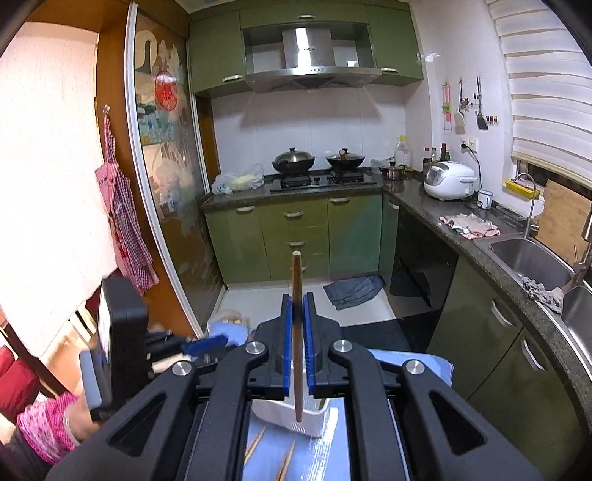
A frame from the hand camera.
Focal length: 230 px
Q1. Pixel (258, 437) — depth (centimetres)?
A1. 31.7

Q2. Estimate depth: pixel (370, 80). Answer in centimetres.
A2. 141.3

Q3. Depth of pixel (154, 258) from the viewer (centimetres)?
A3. 111.8

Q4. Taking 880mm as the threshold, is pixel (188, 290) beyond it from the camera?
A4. yes

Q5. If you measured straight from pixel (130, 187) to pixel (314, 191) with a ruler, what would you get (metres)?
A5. 1.137

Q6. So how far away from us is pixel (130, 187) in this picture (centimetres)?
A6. 96.1

